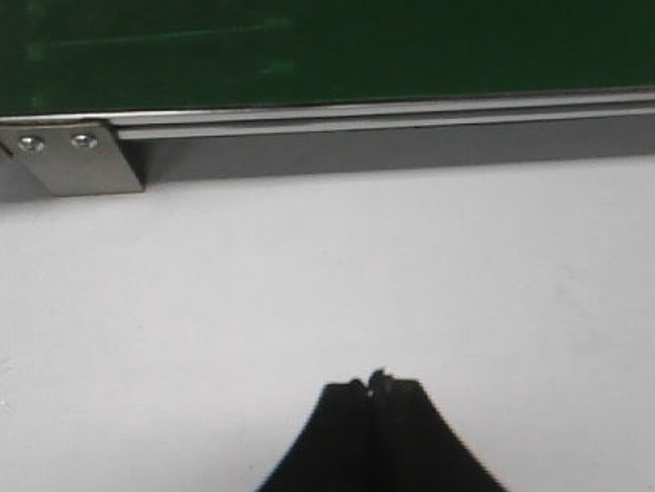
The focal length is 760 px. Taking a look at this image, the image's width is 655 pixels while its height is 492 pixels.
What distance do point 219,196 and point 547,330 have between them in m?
0.144

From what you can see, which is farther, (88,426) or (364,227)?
(364,227)

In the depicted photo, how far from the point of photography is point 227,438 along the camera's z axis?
0.288 metres

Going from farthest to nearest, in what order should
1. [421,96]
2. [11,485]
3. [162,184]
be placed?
[162,184], [11,485], [421,96]

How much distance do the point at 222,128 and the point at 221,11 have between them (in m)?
0.037

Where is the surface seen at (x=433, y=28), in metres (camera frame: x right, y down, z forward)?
(0.035, -0.072, 0.253)

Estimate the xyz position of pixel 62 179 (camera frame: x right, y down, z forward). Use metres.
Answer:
(-0.097, -0.024, 0.285)

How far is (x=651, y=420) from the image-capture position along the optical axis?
300mm

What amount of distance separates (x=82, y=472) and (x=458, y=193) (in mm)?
182

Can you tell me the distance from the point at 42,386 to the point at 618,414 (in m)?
0.223

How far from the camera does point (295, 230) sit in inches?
12.16

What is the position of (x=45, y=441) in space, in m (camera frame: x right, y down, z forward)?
(-0.103, 0.072, 0.284)

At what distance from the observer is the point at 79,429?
0.938 ft

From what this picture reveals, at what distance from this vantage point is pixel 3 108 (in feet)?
0.779

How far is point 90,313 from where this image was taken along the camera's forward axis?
0.296 meters

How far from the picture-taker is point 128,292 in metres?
0.299

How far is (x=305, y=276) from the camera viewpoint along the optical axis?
0.305 metres

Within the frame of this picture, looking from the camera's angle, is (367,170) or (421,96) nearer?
(421,96)

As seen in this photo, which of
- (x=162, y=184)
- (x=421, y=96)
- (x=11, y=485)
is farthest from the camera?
(x=162, y=184)

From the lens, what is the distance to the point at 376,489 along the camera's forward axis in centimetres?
10.0

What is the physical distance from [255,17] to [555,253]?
0.155 m

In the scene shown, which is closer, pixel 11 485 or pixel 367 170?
pixel 11 485

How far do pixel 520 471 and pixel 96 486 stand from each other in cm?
15.9
